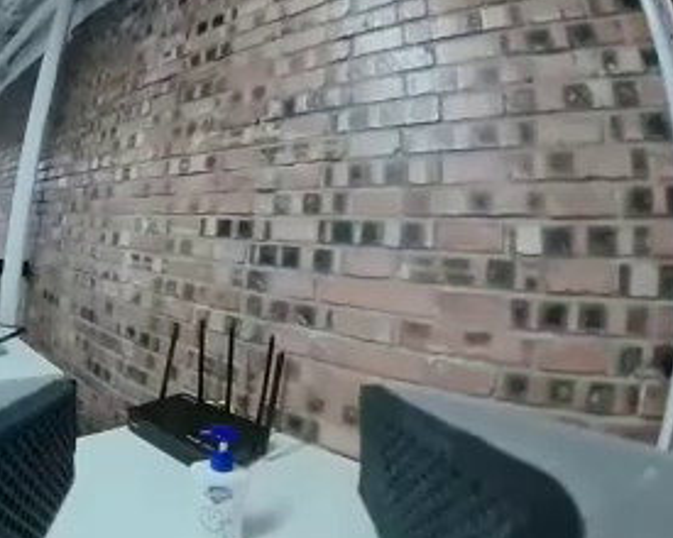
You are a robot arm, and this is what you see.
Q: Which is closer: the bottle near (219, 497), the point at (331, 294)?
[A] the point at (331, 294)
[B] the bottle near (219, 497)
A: B
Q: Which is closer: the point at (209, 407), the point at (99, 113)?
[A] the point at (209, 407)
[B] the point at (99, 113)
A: A
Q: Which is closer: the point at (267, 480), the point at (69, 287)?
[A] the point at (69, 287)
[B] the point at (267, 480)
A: B
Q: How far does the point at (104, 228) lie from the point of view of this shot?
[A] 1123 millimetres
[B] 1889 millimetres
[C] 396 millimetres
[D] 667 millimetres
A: A
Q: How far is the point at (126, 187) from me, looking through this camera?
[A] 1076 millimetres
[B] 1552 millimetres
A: A
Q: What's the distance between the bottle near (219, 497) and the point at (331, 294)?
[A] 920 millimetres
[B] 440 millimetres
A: B
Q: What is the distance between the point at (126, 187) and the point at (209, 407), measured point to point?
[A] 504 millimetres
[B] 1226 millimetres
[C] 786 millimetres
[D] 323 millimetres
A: C
